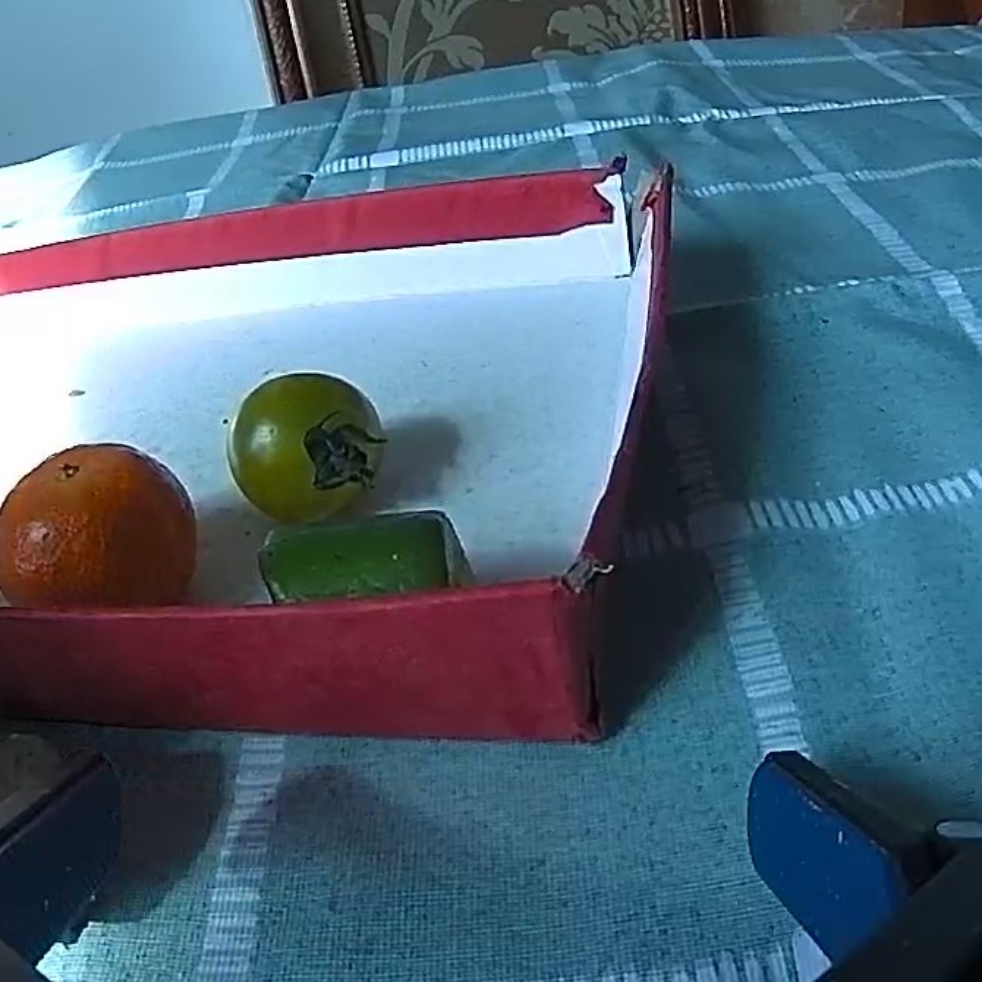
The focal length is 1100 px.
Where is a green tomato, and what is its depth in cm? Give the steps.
Location: (304, 444)
Opposite edges: (229, 448), (381, 448)
Size in the image = 381 - 229 = 152 px
Real size: about 3.4 cm
Depth = focal length * real size / size in the image = 1100 * 3.4 / 152 = 24.6 cm
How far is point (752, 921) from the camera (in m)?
0.146
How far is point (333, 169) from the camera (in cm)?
49.4
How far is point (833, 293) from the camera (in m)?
0.299
